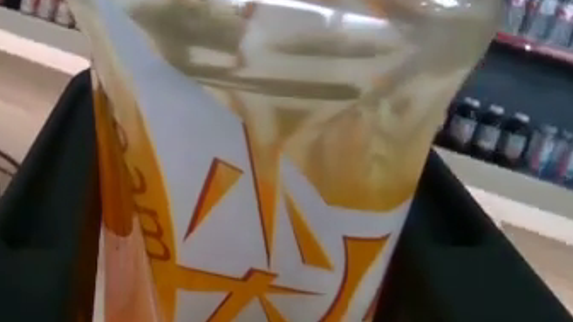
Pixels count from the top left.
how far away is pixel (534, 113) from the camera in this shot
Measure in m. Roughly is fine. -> 1.7
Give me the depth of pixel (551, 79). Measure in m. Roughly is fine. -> 1.7
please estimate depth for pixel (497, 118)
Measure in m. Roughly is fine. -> 1.6
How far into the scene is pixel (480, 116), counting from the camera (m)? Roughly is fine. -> 1.6
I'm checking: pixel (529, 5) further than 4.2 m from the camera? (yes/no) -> no
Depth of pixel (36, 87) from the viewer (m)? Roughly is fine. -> 0.6
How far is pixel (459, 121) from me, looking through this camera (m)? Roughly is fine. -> 1.6
